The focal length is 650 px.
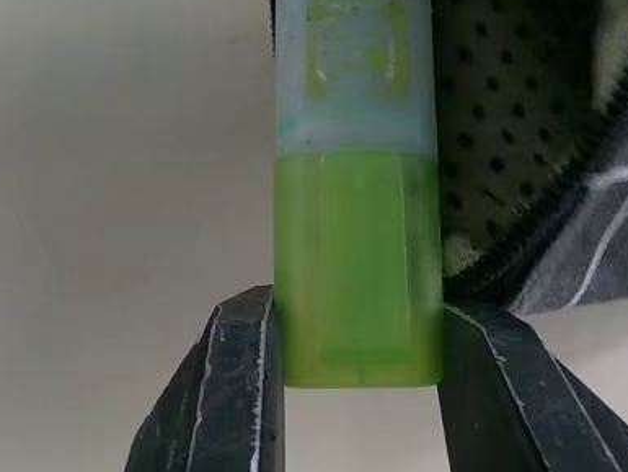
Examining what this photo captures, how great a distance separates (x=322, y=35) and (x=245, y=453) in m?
0.06

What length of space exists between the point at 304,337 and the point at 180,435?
0.03m

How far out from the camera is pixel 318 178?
93 millimetres

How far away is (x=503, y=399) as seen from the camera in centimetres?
6.8

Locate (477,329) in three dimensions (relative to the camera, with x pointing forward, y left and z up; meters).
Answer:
(0.083, -0.021, -0.012)

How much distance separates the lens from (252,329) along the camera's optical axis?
0.266 ft

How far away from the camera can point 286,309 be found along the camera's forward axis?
0.303ft

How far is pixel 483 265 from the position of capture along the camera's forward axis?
10.7 centimetres

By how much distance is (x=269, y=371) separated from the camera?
74mm

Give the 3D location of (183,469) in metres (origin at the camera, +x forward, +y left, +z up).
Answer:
(0.059, 0.012, -0.022)

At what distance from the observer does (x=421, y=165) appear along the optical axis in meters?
0.09

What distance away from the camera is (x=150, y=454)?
61 millimetres

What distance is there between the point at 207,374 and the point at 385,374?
0.093ft

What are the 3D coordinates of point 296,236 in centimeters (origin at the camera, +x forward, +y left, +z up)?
(9.3, 0.3, 0.0)

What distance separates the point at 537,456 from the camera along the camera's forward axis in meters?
0.06
